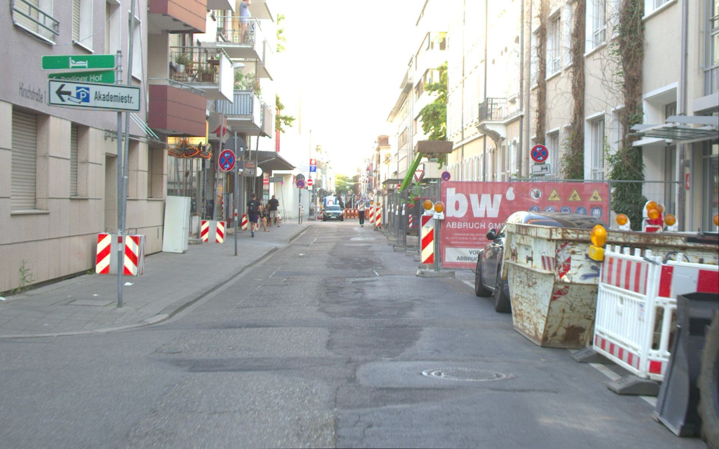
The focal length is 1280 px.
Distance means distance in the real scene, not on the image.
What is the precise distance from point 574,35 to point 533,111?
311 inches

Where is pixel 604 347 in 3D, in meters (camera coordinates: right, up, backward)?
(2.39, -1.22, -12.35)

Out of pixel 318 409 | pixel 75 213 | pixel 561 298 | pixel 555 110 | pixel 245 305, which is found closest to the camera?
pixel 318 409

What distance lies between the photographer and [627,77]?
107 ft

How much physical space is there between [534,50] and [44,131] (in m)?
30.8

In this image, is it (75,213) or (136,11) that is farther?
(136,11)

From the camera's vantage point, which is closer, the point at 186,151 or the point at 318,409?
the point at 318,409

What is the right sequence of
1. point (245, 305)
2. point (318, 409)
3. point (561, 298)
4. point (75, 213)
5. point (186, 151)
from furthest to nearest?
point (186, 151), point (75, 213), point (245, 305), point (561, 298), point (318, 409)

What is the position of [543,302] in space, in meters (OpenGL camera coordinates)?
(2.00, -0.88, -13.74)

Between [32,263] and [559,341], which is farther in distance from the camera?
[32,263]

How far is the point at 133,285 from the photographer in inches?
852

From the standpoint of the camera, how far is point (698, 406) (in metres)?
8.09

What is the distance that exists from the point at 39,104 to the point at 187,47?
53.9ft

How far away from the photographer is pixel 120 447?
786 centimetres

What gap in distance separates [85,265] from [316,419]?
14818 mm

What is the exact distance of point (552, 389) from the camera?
10.2m

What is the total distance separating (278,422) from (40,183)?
42.2ft

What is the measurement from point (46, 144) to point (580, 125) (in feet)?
64.1

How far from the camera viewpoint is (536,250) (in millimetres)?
14134

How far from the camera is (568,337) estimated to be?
515 inches

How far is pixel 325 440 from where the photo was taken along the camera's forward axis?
26.2ft

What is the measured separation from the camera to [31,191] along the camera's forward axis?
19.8 meters

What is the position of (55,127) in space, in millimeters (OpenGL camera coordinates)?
(-4922, 1504, -20967)
